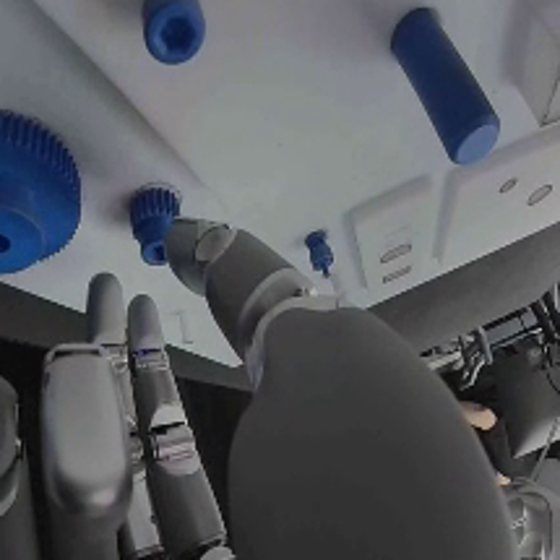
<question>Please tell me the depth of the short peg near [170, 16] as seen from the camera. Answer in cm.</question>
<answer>6.3 centimetres.</answer>
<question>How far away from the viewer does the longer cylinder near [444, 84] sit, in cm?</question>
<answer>8.7 centimetres.</answer>
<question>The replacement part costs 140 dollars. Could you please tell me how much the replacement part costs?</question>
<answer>The replacement part costs 140 dollars.</answer>
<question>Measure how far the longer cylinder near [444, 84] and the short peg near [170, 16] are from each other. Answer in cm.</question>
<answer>6.9 centimetres.</answer>
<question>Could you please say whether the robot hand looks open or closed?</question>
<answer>The robot hand looks open, with its thumb apart from the other fingers.</answer>
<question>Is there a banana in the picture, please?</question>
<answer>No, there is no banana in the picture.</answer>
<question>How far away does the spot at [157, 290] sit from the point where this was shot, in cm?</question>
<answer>19.7 centimetres.</answer>
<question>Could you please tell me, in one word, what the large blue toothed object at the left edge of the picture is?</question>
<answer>Gear</answer>
